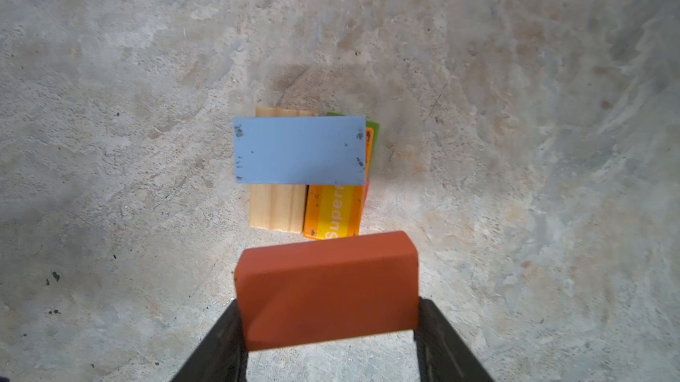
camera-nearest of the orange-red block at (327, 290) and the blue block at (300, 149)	the orange-red block
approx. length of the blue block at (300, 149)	6cm
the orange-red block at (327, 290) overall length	6cm
